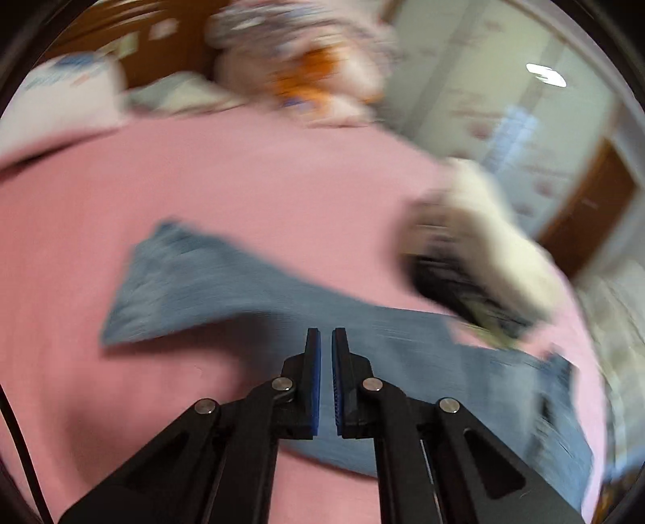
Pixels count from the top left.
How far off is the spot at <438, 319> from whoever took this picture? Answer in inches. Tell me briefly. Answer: The spot at <438, 319> sits 9.9in from the camera.
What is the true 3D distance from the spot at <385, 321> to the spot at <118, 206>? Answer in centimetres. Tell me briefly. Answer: The real-world distance between the spot at <385, 321> and the spot at <118, 206> is approximately 33.3cm.
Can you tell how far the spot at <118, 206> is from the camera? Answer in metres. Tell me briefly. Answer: The spot at <118, 206> lies at roughly 0.214m from the camera.
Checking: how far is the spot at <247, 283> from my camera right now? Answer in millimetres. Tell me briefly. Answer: From where the picture was taken, the spot at <247, 283> is about 207mm away.
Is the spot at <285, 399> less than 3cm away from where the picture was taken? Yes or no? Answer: no
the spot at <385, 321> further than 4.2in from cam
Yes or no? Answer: yes
